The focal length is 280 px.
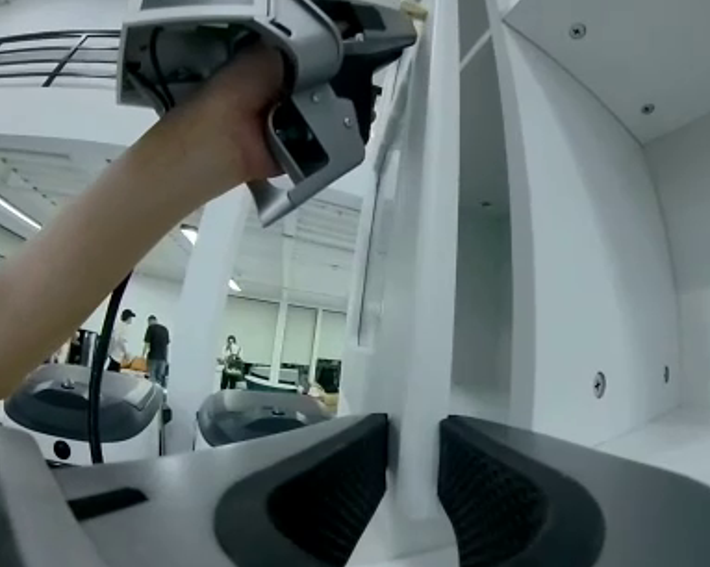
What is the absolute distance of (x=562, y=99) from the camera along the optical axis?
0.503 feet

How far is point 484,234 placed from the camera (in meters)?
0.44

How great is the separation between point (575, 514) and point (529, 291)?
0.09 m

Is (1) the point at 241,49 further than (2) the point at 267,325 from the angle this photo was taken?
No

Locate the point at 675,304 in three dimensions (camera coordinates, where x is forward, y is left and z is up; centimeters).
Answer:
(16.2, -30.3, -2.1)

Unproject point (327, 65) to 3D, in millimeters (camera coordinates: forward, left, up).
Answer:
(124, 18, 109)

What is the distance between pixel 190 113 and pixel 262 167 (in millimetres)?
48

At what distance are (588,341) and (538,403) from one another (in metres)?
0.05

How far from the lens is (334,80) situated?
162 millimetres

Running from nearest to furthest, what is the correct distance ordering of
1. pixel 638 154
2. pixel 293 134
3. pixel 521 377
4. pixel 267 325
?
pixel 521 377, pixel 293 134, pixel 638 154, pixel 267 325

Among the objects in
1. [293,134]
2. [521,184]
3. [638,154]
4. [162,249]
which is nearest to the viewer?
[521,184]

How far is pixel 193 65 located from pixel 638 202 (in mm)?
341

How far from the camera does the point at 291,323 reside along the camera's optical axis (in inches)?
214.38

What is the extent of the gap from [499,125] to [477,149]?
0.05 m

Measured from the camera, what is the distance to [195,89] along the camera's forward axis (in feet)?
0.42

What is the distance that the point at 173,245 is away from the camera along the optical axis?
156.32 inches

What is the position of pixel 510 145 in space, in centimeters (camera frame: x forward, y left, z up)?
(13.0, -8.3, 7.8)

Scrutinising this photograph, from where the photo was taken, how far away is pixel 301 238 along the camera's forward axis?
3049 millimetres

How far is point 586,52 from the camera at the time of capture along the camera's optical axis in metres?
0.15

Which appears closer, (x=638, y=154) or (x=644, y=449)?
(x=644, y=449)

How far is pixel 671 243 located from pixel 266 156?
37.0cm

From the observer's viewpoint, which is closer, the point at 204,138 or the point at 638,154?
the point at 204,138

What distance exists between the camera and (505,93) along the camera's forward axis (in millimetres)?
138
